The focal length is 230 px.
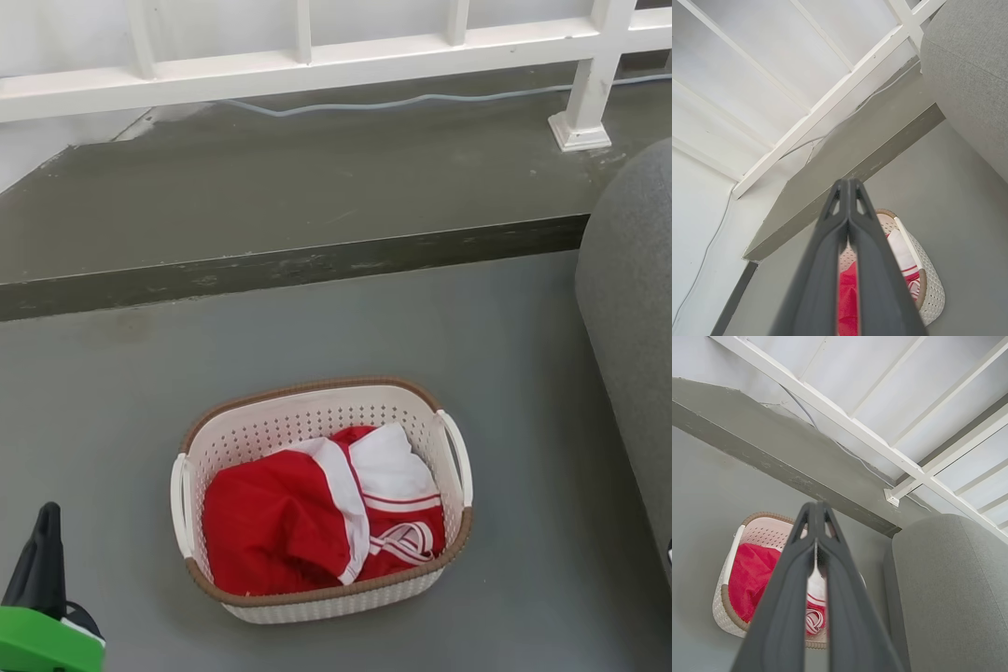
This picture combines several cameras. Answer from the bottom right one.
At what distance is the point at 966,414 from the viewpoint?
1.04 m

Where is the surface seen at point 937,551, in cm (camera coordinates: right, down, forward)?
(25.2, 12.6, 64.0)

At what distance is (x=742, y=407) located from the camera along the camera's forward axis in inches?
28.29

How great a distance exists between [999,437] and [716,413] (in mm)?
1124

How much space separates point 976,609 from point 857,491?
0.52m

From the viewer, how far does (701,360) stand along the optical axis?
23.09 inches

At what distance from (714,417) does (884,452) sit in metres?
0.58

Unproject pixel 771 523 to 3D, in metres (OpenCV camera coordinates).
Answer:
(-0.147, 0.041, 0.480)

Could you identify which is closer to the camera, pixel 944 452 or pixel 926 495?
pixel 944 452

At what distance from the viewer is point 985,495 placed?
1151mm

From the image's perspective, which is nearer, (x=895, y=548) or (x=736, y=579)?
(x=736, y=579)

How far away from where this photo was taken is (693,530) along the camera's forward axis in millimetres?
473

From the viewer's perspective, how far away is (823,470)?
0.83 meters

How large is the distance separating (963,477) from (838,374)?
0.77 metres

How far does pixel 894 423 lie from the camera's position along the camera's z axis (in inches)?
41.46

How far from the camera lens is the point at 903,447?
1143 millimetres

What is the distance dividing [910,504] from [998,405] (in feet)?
1.79

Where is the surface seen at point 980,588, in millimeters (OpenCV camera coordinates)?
(305, 184, 538)

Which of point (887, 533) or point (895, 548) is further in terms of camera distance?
point (887, 533)

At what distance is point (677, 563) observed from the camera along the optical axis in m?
0.42

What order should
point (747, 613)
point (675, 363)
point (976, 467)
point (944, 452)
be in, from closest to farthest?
1. point (747, 613)
2. point (675, 363)
3. point (944, 452)
4. point (976, 467)

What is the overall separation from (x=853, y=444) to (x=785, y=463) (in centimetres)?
45.8

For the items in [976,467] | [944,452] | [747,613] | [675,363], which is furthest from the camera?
[976,467]
